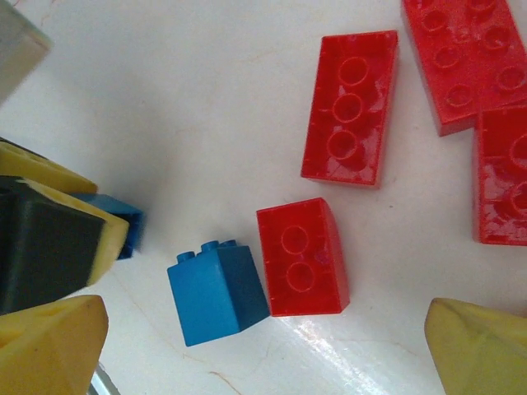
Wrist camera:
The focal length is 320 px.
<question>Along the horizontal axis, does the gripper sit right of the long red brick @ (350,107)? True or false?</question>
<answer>false</answer>
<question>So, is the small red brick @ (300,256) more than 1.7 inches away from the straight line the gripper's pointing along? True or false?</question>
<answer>false</answer>
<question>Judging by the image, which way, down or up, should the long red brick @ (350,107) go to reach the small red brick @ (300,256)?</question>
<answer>down</answer>
